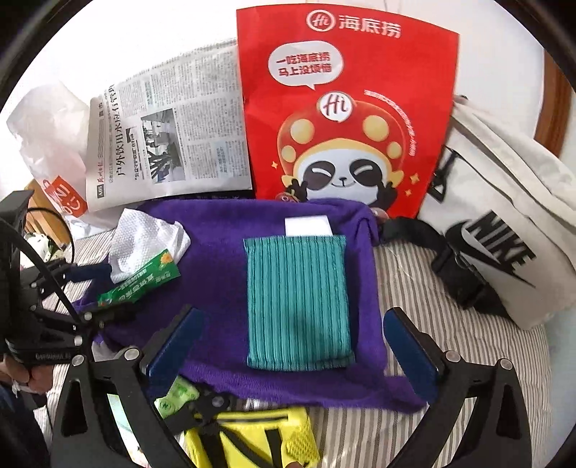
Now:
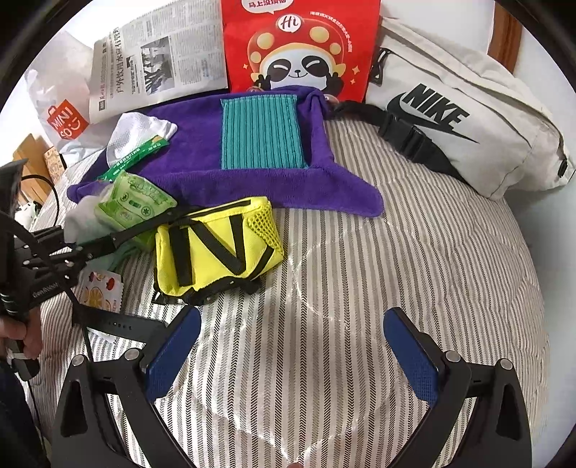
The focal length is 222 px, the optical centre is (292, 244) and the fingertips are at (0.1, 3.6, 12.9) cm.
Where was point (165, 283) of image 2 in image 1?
out of view
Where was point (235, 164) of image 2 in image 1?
[267, 350]
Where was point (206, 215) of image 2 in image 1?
[238, 422]
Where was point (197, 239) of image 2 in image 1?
[231, 444]
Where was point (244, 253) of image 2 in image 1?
[281, 464]
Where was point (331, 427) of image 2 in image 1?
out of view
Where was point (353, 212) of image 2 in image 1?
[394, 409]
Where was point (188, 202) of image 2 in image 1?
[212, 389]
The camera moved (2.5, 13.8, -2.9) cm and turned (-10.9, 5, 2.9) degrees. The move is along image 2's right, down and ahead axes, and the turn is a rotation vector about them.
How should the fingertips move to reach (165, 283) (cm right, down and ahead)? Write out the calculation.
Match in image 1: out of view, so can't triangulate
Estimated depth ≈ 14.3 cm
Right of the camera ≈ -9.5 cm
Down from the camera ≈ 2.9 cm
From the fingertips = (right, down, depth) − fingertips = (-9.5, 2.9, 14.3) − (0.1, 3.6, 12.9) = (-9.6, -0.7, 1.4) cm
Between the fingers? no
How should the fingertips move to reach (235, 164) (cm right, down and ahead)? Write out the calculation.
Match in image 1: (267, 350)
Lens distortion: too large to triangulate
Estimated depth ≈ 21.0 cm
Right of the camera ≈ -5.8 cm
Down from the camera ≈ -8.2 cm
From the fingertips = (right, down, depth) − fingertips = (-5.8, -8.2, 21.0) − (0.1, 3.6, 12.9) = (-5.9, -11.8, 8.1) cm
Between the fingers? no
